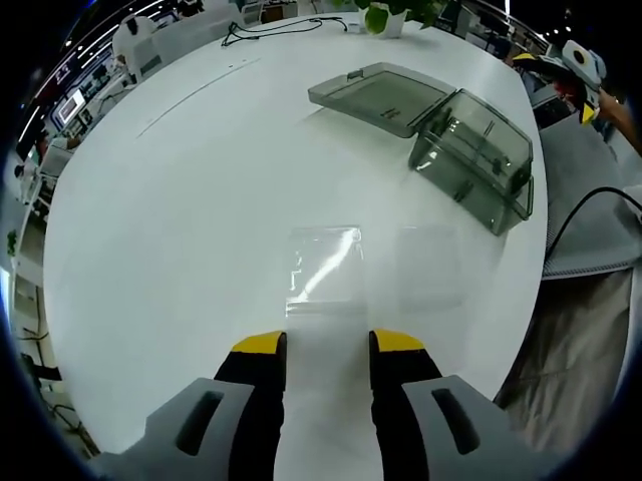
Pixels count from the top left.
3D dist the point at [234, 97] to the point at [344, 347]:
32.4 cm
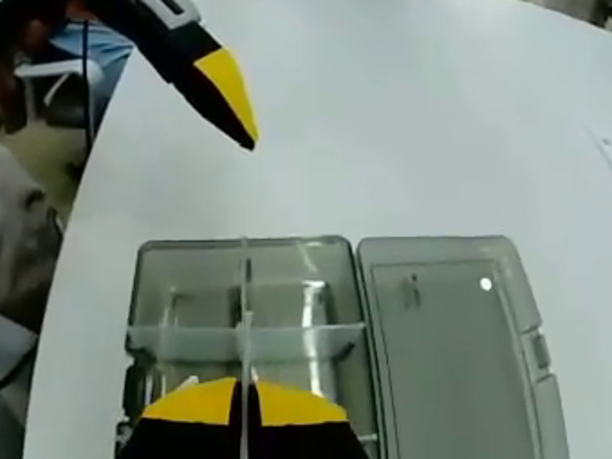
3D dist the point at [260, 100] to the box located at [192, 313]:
21.7 cm
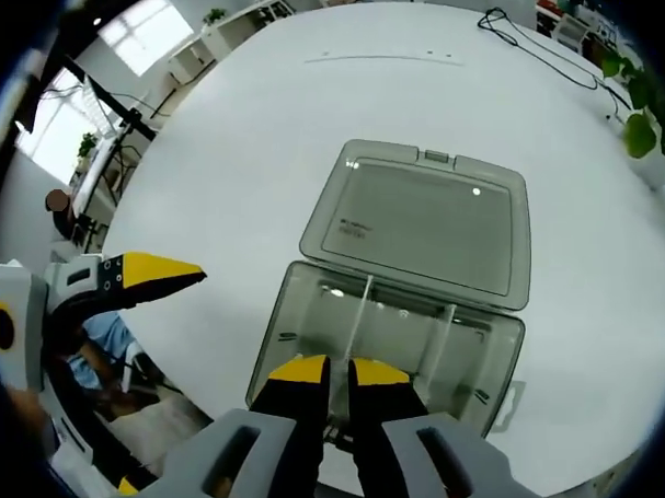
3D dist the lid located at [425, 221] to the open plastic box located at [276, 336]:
13.5 cm
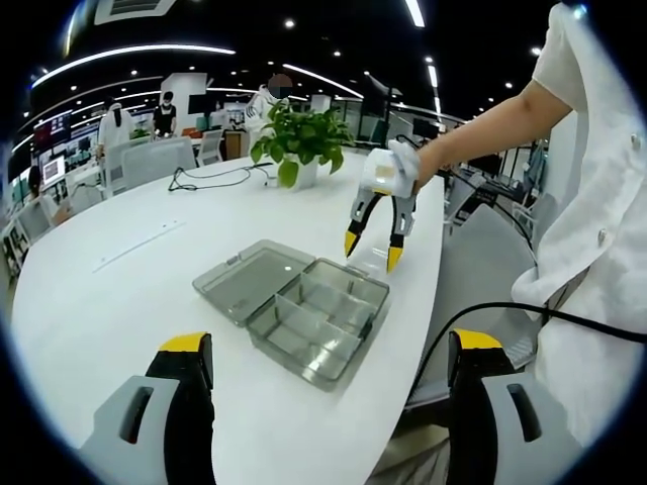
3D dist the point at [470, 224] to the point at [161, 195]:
97.8 cm
